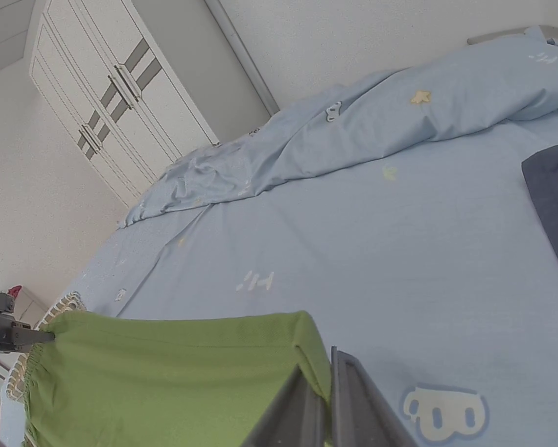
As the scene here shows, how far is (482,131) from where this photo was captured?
0.277 metres

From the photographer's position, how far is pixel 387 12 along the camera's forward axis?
2.980 feet

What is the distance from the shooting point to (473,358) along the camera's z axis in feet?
0.386

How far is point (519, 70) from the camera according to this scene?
0.235 meters

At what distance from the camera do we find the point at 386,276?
0.672 ft

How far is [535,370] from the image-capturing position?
8.7cm

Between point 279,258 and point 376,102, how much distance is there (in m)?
0.315

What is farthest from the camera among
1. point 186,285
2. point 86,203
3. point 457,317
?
point 86,203

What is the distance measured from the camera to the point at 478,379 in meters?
0.107

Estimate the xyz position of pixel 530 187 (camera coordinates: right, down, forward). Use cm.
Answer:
(23.0, -3.5, 16.4)

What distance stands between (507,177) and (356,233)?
0.180m

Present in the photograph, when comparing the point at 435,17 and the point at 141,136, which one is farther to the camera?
the point at 141,136

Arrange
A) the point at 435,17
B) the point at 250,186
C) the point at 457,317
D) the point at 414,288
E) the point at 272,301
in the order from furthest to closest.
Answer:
the point at 435,17 → the point at 250,186 → the point at 272,301 → the point at 414,288 → the point at 457,317

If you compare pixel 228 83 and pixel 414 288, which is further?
pixel 228 83

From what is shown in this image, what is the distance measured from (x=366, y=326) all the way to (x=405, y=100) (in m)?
0.348

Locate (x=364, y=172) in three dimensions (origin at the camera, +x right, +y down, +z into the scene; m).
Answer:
(0.126, -0.076, 0.358)

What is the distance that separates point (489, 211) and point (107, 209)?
285.1 centimetres

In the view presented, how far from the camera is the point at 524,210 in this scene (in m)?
0.163

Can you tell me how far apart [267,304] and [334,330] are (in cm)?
8.7

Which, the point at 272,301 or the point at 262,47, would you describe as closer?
the point at 272,301

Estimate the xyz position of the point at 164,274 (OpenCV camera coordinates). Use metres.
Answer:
(-0.217, 0.093, 0.459)

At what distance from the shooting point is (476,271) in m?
0.157

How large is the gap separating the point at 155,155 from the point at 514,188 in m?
1.736
